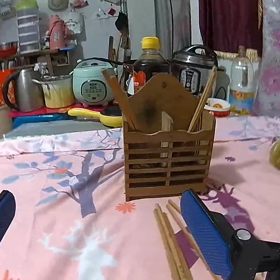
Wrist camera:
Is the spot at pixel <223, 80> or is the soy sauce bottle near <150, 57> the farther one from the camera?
The spot at pixel <223, 80>.
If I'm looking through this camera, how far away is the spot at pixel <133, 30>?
Approximately 206.8 cm.
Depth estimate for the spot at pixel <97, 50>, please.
Approximately 226.4 cm.
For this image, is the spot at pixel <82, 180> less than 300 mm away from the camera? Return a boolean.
False
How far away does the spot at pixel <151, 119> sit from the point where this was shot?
Approximately 35.3 cm.
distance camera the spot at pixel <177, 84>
Approximately 34.2 cm.
